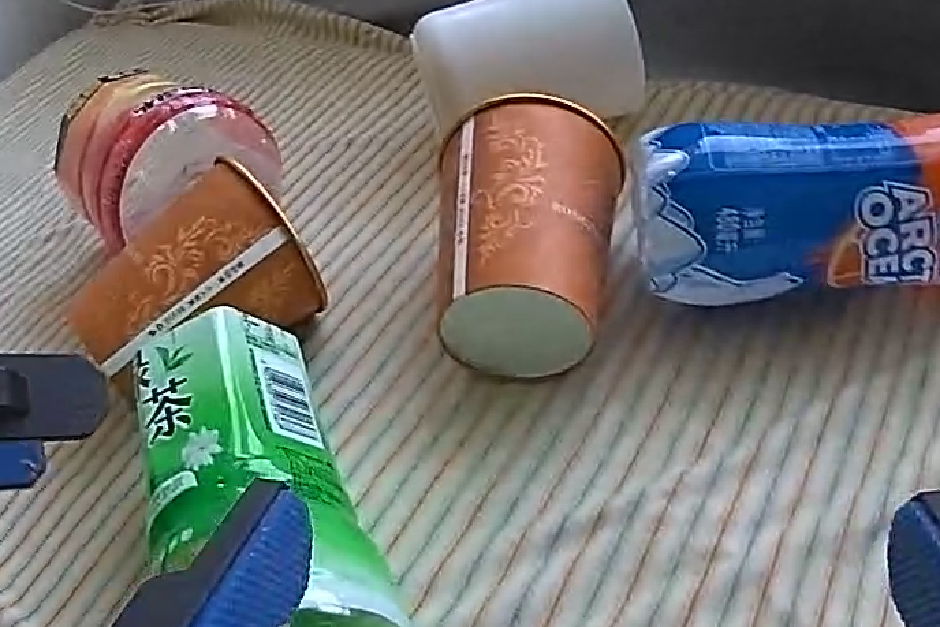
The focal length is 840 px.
- Would a leftward swipe starting at the orange cup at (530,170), as seen by the camera, head toward the green bottle at (219,391)?
Options: no | yes
- yes
- If the camera were pointing due south, would the green bottle at (219,391) be east or west of the orange cup?
Options: east | west
- east
- If you crop this photo from the top edge downward, is the green bottle at (219,391) the last of the two to be cut away, compared with the orange cup?
Options: yes | no
- yes
- If your eyes travel up the frame, which of the orange cup or the green bottle at (219,391) is the final one they meet?
Options: the orange cup | the green bottle
- the orange cup
